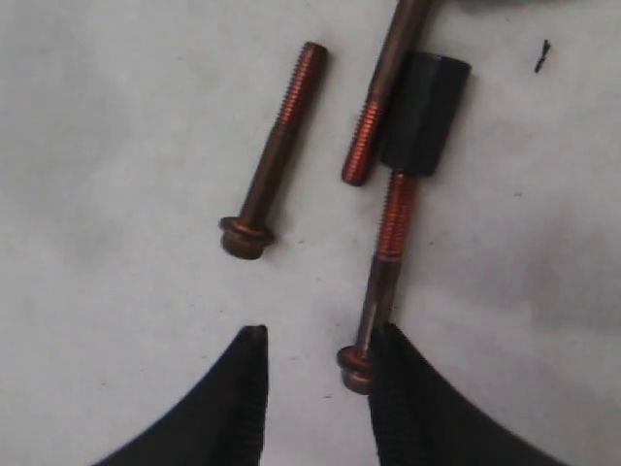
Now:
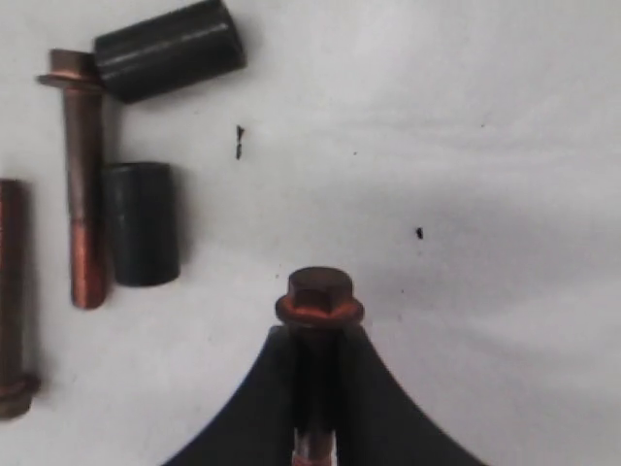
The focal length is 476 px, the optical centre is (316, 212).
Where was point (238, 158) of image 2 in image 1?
[536, 71]
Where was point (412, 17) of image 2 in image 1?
out of view
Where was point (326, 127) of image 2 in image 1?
out of view
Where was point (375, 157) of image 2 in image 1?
out of view
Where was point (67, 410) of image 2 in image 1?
[286, 266]
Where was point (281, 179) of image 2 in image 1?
[571, 108]
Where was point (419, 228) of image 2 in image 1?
out of view
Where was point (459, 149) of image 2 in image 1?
out of view
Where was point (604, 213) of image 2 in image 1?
out of view
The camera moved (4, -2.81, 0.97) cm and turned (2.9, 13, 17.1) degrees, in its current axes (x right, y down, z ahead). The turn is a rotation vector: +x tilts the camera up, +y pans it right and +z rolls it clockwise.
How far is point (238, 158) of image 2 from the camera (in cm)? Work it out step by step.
Same point in image 1: (536, 71)
Lens distortion: small
With the camera's turn undone = (536, 71) rotated by (-2.9, -13, -17.1) degrees = (372, 66)
Parallax in x = 372 - 238 = 134 px
Pixels from centre = 372 - 316 = 56 px
Depth = (focal length * move right - pixels from centre * move ahead) / parallax = (476 * 4 - 56 * 0.97) / 134 = (1904 - 54.32) / 134 = 1849.68 / 134 = 13.8 cm
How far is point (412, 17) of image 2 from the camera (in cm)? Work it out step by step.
Same point in image 1: out of view, so can't triangulate
Estimated depth ~ 13.2 cm
